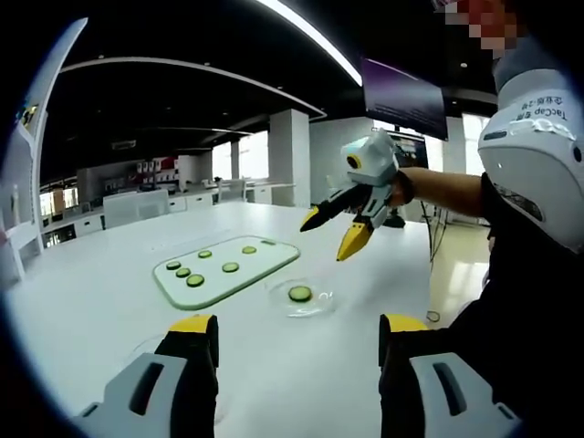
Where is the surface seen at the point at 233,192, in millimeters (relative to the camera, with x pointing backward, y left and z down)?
(-2875, 1015, -477)

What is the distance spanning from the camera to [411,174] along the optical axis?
0.926 ft

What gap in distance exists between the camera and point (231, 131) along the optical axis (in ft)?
16.825

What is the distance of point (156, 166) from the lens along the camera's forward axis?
4527mm

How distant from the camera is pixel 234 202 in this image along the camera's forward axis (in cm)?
130.9

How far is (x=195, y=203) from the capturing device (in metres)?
2.330

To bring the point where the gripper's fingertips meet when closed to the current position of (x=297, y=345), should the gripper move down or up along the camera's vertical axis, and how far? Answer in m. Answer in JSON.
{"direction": "down", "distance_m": 0.079}

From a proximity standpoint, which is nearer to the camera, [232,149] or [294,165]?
[294,165]

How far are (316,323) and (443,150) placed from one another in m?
4.926

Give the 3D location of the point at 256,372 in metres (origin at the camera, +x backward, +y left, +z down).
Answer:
(-0.136, 0.038, 0.139)

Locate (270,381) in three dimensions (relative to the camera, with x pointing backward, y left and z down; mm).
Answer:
(-127, 25, 142)

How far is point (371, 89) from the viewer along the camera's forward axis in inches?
26.49

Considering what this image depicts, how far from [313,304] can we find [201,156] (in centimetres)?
665.9

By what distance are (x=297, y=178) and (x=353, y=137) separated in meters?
1.899

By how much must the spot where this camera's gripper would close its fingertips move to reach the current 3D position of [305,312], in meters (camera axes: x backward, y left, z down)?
(-0.105, -0.012, 0.065)

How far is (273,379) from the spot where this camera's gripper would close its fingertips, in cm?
9.2

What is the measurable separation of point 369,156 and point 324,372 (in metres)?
0.273

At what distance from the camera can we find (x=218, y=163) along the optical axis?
569.8cm

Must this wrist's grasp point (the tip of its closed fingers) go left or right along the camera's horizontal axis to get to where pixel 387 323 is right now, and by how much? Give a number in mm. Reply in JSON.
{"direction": "right", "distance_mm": 51}

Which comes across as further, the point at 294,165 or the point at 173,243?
the point at 294,165

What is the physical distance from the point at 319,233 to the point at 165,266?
1.387ft

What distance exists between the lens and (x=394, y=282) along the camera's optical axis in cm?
28.4

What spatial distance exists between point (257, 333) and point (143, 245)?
1.622 feet

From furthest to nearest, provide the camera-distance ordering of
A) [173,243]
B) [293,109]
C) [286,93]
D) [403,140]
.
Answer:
[293,109]
[286,93]
[403,140]
[173,243]

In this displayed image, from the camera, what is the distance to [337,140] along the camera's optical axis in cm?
486.1

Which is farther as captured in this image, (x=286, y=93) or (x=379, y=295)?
(x=286, y=93)

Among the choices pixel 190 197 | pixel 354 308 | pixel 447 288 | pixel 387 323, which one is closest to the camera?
pixel 387 323
